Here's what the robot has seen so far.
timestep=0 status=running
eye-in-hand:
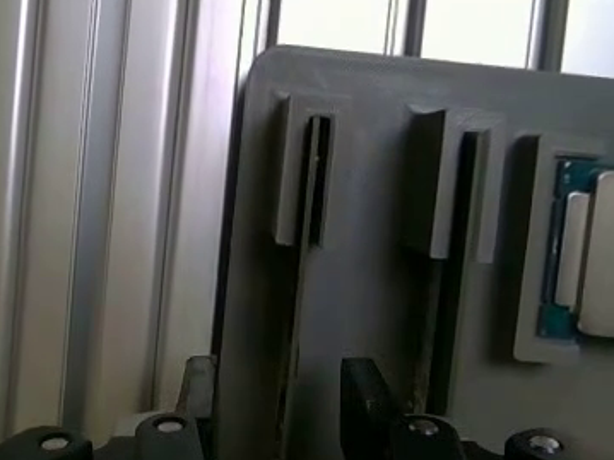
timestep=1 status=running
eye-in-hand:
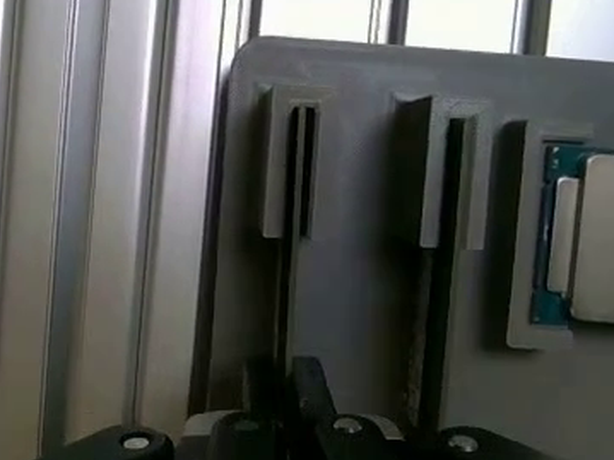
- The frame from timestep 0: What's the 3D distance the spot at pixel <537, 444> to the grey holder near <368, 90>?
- I'd say 0.101 metres.
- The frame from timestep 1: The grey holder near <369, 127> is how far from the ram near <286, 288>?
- roughly 0.047 metres
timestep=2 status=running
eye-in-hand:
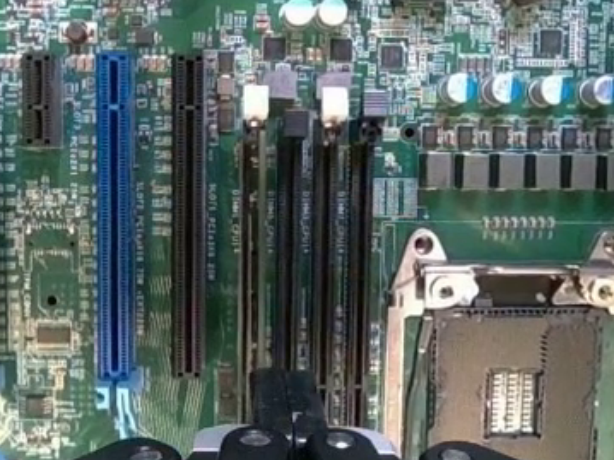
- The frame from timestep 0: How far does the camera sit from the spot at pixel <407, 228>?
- Roughly 0.179 metres from the viewpoint.
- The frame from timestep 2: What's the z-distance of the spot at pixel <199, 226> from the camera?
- I'd estimate 0.188 metres.
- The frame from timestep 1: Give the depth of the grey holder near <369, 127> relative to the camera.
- The grey holder near <369, 127> sits about 0.177 metres away.
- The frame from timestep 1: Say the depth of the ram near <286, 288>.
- Roughly 0.168 metres.
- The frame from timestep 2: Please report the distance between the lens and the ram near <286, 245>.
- Close to 0.195 metres.
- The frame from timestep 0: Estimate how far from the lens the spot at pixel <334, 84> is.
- It's about 0.178 metres away.
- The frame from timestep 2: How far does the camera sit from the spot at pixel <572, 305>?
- Maybe 0.210 metres.
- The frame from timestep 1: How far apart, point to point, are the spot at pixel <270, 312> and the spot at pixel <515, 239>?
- Roughly 0.065 metres.
